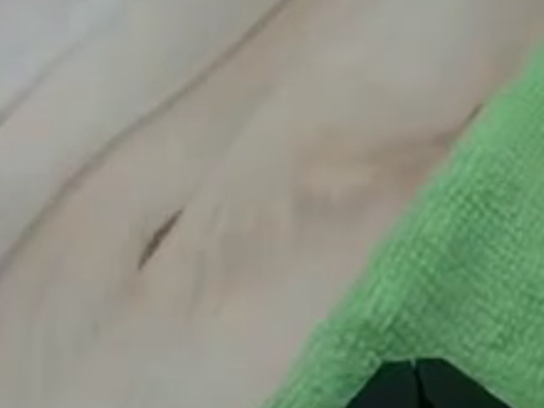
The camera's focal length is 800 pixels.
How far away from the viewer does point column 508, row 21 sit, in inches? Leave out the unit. 7.2
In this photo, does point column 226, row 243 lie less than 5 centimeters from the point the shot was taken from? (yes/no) no
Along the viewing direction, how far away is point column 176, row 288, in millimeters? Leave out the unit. 120
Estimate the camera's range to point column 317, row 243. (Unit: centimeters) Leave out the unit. 12.9
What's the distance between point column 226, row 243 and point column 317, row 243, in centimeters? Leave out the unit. 1.5
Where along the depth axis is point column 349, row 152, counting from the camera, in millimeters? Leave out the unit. 145
